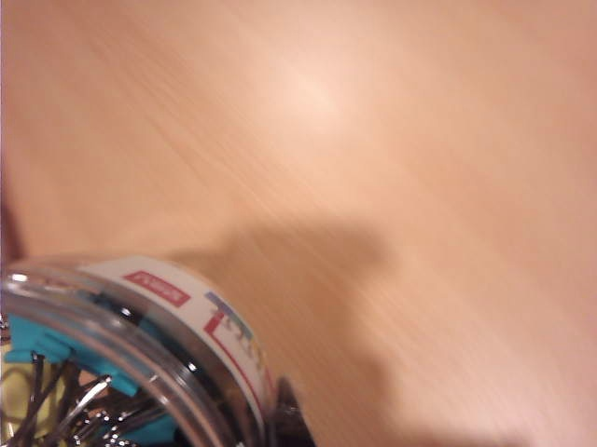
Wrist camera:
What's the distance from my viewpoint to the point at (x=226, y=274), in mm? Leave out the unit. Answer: 226
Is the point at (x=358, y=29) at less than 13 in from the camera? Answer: Yes
